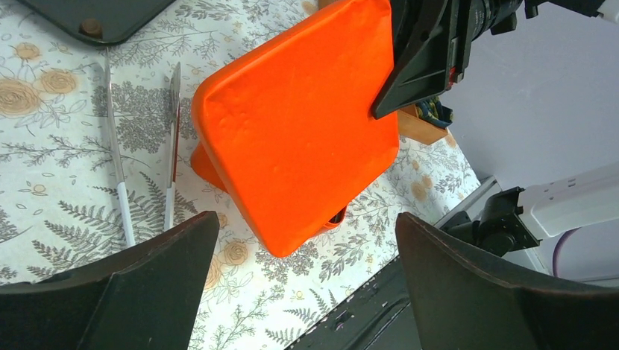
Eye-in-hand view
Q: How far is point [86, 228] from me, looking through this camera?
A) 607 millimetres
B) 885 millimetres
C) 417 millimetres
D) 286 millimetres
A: D
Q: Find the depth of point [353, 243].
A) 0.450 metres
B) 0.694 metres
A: A
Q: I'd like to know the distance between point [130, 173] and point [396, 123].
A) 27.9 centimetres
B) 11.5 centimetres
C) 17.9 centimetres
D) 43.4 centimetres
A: A
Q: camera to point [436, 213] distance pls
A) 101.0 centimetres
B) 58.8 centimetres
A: B
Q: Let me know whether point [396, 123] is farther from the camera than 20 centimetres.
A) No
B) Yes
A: B
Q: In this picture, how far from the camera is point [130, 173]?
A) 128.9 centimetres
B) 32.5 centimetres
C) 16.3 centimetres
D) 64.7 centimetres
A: B
